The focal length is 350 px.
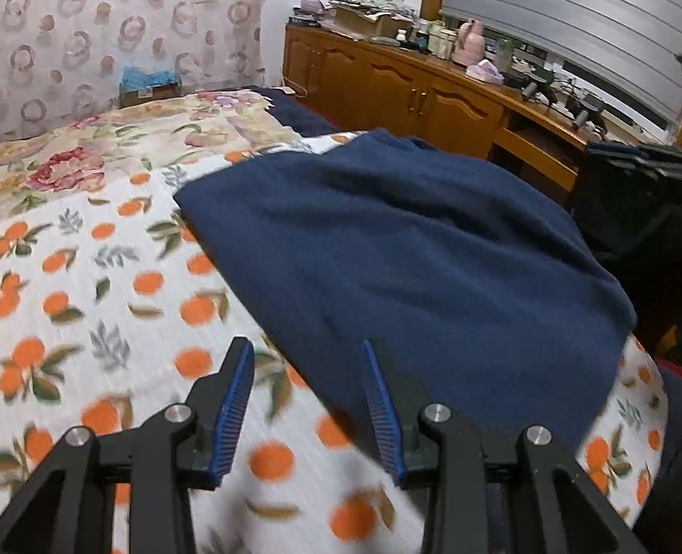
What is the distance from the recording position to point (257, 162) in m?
0.291

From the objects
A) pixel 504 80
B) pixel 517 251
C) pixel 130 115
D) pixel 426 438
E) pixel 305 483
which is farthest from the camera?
pixel 504 80

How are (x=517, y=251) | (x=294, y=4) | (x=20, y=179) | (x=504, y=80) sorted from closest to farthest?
(x=517, y=251)
(x=20, y=179)
(x=504, y=80)
(x=294, y=4)

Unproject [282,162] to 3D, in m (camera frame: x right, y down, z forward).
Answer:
(-0.051, -0.102, 0.293)

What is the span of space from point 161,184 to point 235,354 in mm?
248

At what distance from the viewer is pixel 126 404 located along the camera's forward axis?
0.492 feet

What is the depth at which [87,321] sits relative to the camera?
0.576ft

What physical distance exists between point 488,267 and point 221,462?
8.95 inches

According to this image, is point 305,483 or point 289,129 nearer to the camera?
point 305,483

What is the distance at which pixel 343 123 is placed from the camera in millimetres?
1786

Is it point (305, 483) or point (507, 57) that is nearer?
point (305, 483)

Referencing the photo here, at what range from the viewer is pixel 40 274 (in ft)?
0.617

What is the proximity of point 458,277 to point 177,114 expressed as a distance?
3.932 ft

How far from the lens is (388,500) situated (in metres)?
0.144

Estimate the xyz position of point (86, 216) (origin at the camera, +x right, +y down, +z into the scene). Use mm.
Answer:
(-218, -50, 236)

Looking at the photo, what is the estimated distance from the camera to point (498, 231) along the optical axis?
0.842 feet

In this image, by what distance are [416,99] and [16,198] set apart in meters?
1.533

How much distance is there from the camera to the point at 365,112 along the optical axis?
1619 millimetres

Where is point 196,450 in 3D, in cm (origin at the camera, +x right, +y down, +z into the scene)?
(-3.0, 3.8, 6.4)

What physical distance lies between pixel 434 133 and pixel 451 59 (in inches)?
18.25

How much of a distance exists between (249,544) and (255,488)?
0.096 feet

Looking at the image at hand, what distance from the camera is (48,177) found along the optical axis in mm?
704
